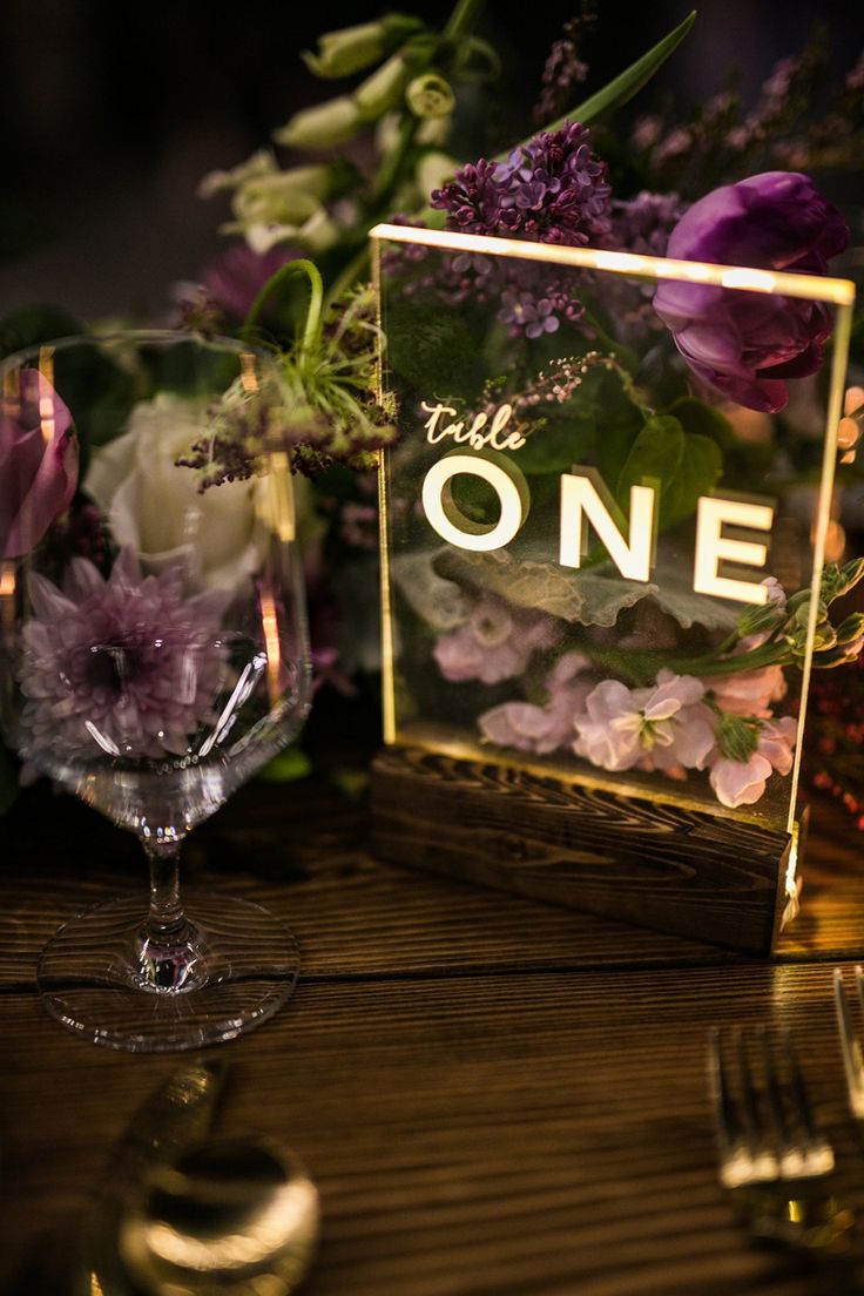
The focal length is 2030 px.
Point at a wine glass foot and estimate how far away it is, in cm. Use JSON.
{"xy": [169, 973], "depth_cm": 54.1}
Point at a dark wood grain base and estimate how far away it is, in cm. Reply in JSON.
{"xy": [582, 848], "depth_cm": 56.7}
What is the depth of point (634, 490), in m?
0.53
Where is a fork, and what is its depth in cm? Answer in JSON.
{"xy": [774, 1143], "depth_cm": 47.6}
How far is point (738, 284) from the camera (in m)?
0.50
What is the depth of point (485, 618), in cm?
56.7
